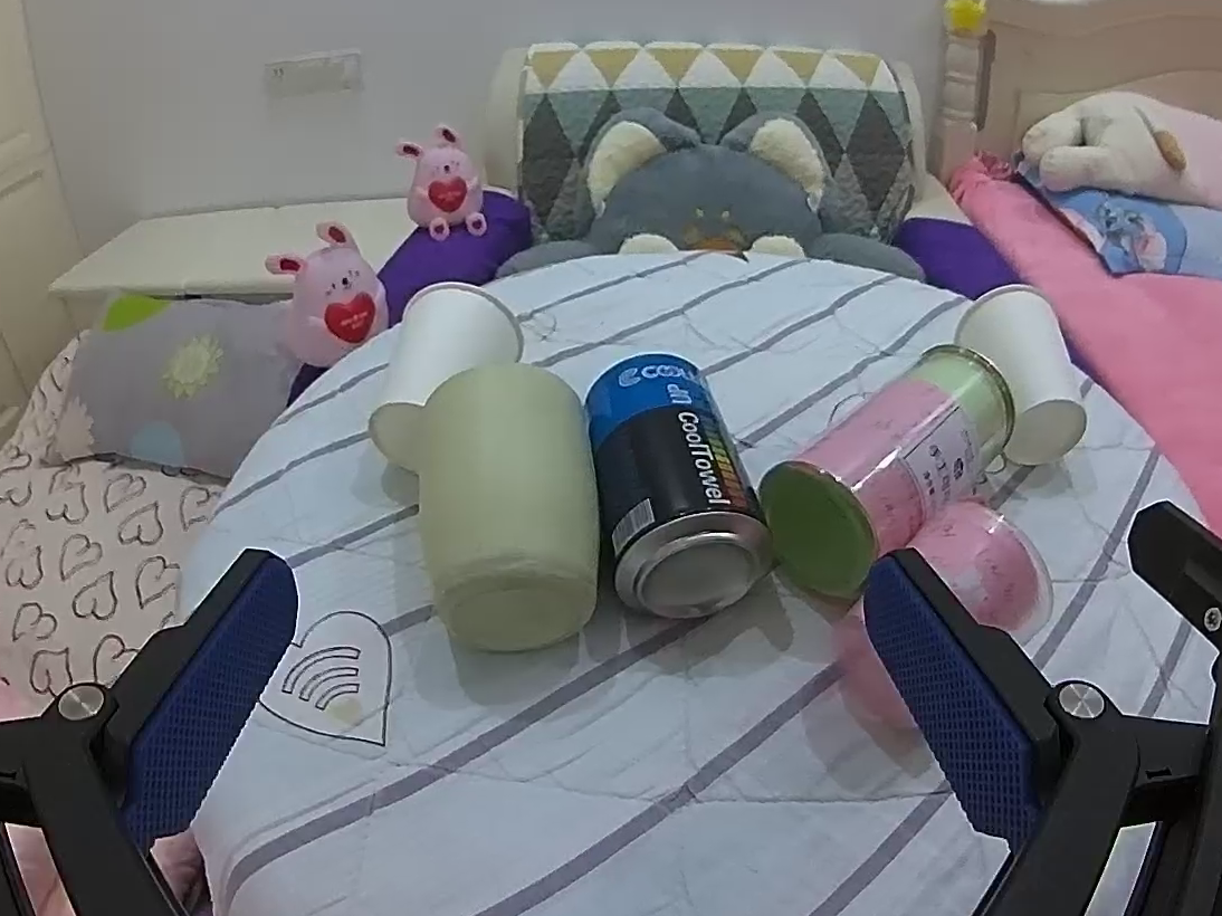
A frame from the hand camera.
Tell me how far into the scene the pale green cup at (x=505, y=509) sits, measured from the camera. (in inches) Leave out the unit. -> 9.5
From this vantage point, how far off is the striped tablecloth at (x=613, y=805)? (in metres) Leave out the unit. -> 0.195
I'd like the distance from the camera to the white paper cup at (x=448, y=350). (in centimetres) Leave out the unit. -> 33.7
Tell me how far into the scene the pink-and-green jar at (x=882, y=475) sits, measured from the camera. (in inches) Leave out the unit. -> 9.6
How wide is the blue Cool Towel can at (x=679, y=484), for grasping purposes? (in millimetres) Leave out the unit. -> 57
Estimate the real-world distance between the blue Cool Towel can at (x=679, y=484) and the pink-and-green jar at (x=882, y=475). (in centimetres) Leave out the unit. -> 8.0
